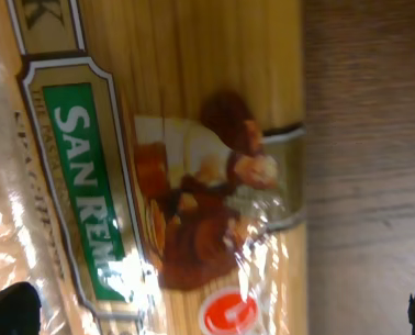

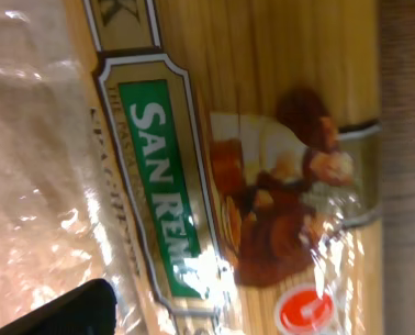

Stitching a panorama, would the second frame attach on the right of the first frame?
No.
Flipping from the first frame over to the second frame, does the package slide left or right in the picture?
Right.
